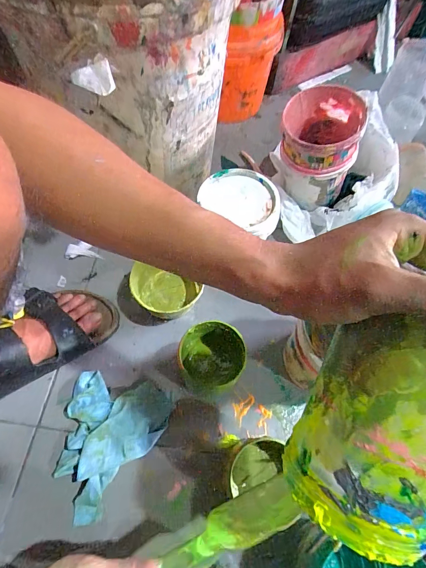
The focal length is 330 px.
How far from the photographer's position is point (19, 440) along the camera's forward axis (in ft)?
1.49

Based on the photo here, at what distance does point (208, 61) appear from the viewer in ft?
1.34

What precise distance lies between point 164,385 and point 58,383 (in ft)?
0.50

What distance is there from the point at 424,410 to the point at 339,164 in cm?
44.6

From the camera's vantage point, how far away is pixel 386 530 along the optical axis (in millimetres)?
176

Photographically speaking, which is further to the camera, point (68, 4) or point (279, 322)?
point (279, 322)

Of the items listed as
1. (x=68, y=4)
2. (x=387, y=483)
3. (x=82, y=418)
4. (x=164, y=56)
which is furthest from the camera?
(x=82, y=418)

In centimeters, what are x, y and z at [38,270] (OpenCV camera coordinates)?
(-30.2, -2.3, 56.9)

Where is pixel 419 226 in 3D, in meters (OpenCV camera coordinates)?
(0.122, -0.034, 0.194)

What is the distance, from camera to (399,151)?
617mm

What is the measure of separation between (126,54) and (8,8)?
0.384ft

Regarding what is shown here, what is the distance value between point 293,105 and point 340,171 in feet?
0.43

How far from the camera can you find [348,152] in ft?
1.68

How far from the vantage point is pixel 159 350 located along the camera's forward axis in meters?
0.51

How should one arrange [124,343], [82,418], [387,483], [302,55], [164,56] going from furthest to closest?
1. [302,55]
2. [124,343]
3. [82,418]
4. [164,56]
5. [387,483]

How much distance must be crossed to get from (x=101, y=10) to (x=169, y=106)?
12.6cm

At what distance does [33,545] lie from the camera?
0.40 m

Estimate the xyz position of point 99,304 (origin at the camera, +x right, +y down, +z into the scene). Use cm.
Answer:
(-17.7, 3.1, 51.4)

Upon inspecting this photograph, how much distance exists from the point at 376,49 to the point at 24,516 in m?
1.21

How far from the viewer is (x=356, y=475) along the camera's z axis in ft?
0.59

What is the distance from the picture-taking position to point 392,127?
0.69m

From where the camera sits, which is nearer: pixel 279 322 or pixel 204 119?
pixel 204 119

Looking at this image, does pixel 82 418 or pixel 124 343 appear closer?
pixel 82 418
